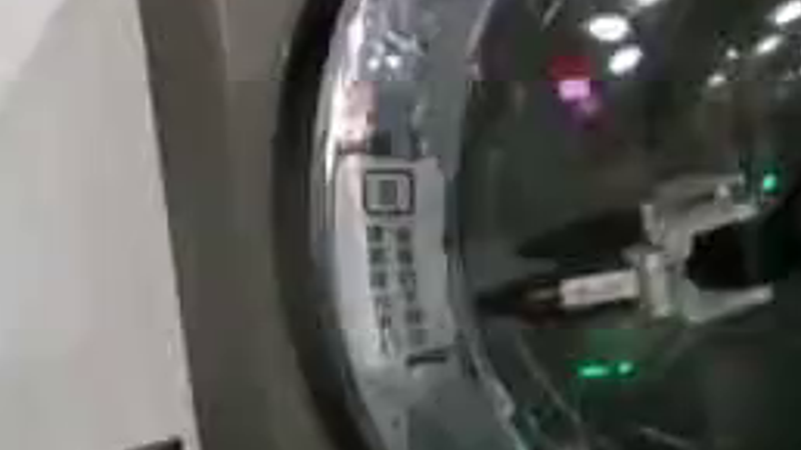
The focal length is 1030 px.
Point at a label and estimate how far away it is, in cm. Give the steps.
Location: (398, 318)
Edge pixels: (384, 160), (401, 367)
Span in the image = √((401 − 384)² + (367 − 160)²) = 208 px
True span ≈ 10.5 cm
Distance = focal length × true span ÷ span in the image = 1030 × 10.5 ÷ 208 = 52.0 cm
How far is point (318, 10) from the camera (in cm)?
52.8
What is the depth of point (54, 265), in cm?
128.1
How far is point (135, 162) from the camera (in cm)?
128.3
